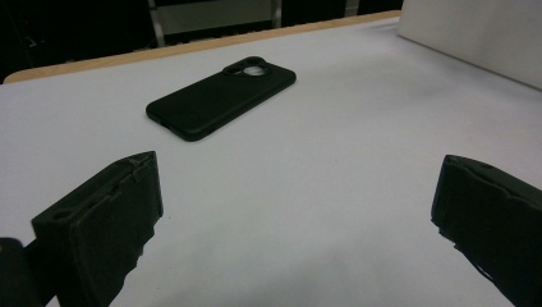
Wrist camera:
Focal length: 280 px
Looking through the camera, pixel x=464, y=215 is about three inches away.
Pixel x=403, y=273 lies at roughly six inches from the camera.
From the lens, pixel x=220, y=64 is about fifteen inches away.
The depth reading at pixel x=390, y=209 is eight inches.
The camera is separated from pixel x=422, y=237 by seven inches.
